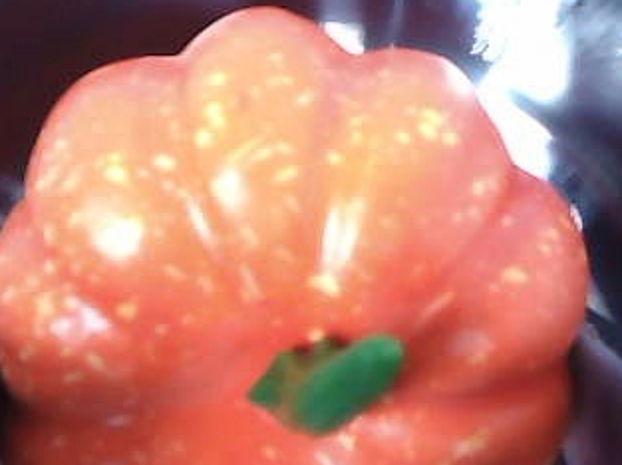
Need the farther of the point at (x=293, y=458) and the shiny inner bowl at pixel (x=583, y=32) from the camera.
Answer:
The shiny inner bowl at pixel (x=583, y=32)
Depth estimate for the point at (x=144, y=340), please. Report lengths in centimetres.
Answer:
Approx. 10.3 centimetres
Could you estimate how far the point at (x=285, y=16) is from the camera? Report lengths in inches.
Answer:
Approx. 4.7 inches
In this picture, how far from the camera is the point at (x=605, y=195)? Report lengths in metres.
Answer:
Approx. 0.232 metres
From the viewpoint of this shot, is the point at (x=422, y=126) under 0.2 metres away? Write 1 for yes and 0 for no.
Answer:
1
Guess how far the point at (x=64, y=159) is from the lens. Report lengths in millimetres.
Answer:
Approx. 106 millimetres
